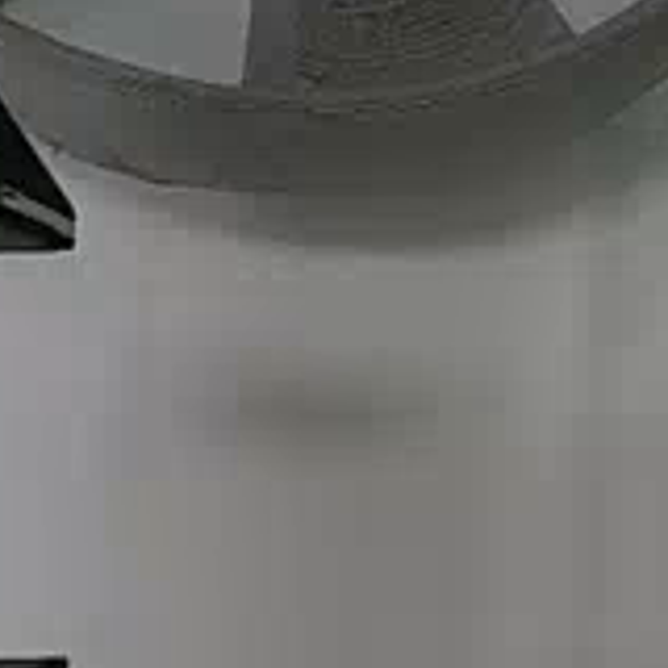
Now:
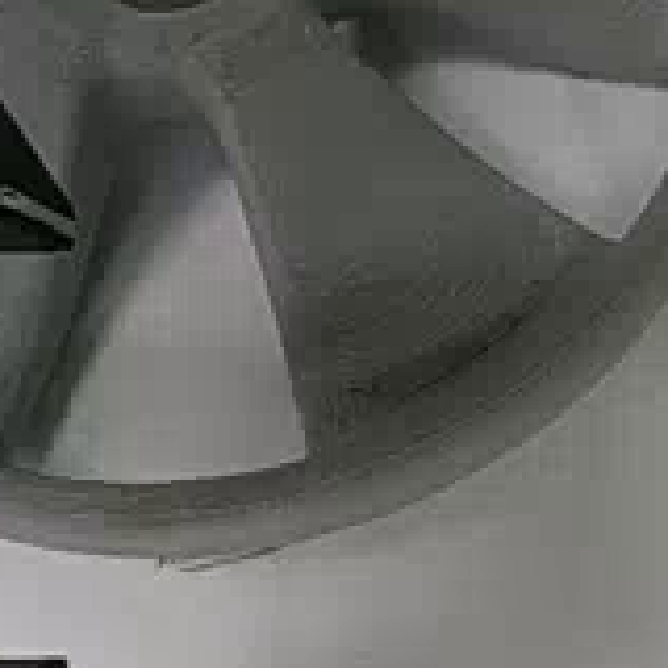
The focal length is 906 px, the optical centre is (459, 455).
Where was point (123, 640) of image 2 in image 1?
hidden
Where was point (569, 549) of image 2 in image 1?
[442, 315]
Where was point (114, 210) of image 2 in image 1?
out of view
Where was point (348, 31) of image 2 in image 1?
out of view
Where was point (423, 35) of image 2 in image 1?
out of view
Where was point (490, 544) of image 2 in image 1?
[372, 283]
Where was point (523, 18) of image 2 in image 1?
out of view
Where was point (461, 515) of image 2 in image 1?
[355, 246]
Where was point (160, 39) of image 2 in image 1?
out of view
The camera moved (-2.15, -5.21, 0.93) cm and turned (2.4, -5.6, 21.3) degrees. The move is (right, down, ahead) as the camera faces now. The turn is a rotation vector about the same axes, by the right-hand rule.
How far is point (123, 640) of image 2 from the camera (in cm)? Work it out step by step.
Match in image 1: hidden, so can't triangulate
Estimated depth ≈ 23.5 cm
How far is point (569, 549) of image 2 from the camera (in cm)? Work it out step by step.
Match in image 1: (442, 315)
Lens distortion: small
With the camera's turn undone = (442, 315) rotated by (-2.4, 5.6, -21.3) degrees = (486, 352)
Disparity in y = 352 − 549 = -197 px
Pixels from centre = 352 − 455 = -103 px
Depth = (focal length × move down − pixels from centre × move ahead) ÷ disparity = (906 × (-5.21) − (-103) × 0.93) ÷ (-197) = (-4720.26 − (-95.79)) ÷ (-197) = -4624.47 ÷ (-197) = 23.5 cm
